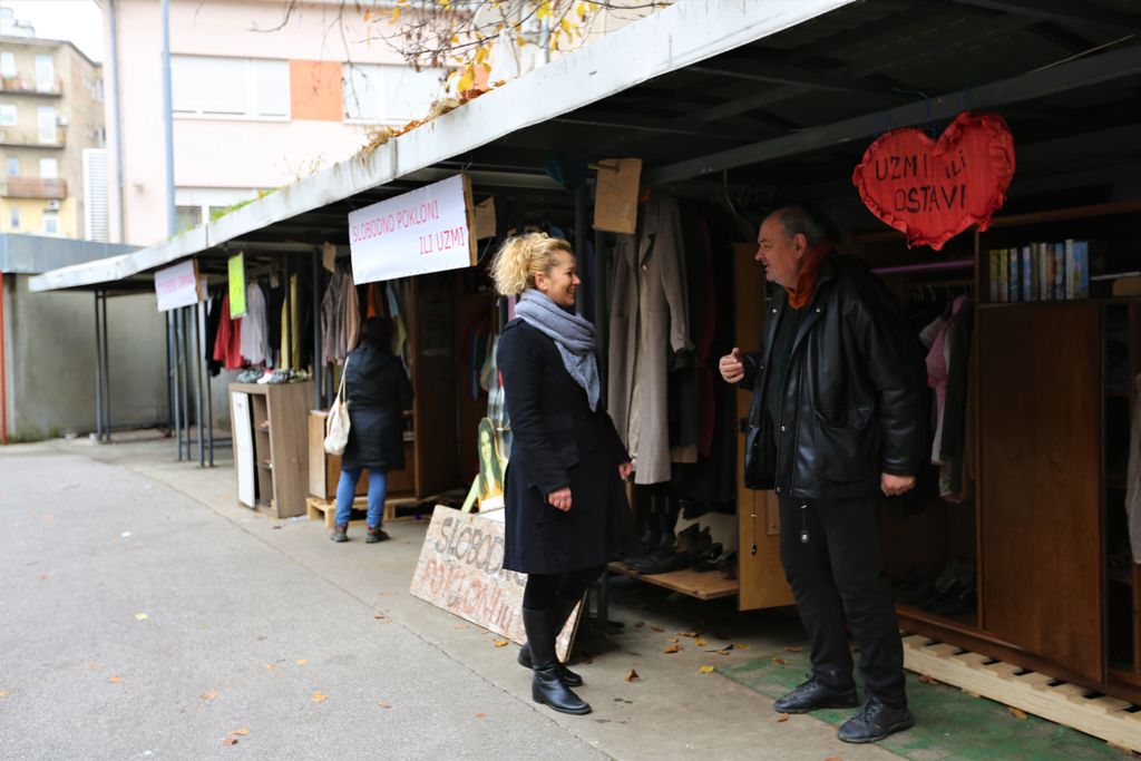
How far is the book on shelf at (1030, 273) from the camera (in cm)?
444.1
